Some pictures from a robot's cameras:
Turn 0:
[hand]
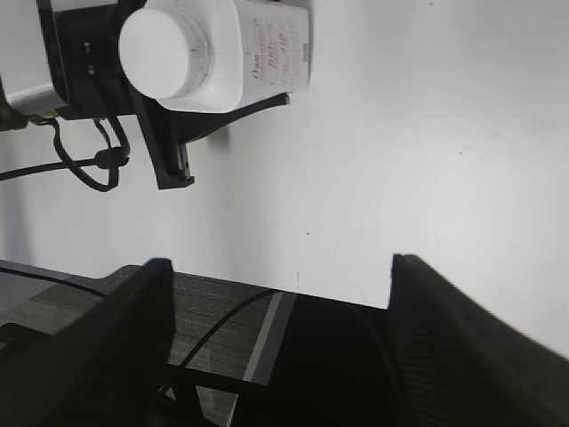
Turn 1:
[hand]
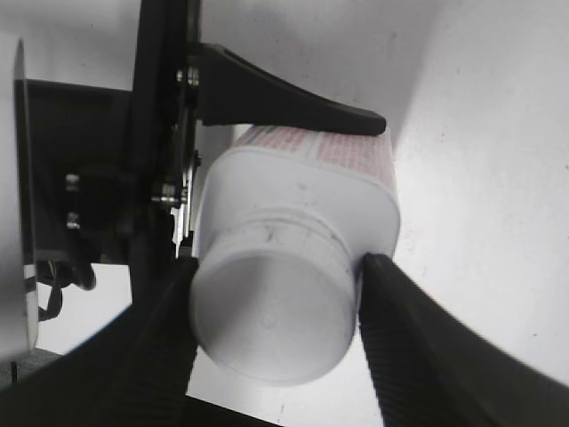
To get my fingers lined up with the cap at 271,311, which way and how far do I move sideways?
left 0.3 cm

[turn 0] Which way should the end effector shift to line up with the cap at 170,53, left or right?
left

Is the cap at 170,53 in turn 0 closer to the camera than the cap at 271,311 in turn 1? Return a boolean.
false

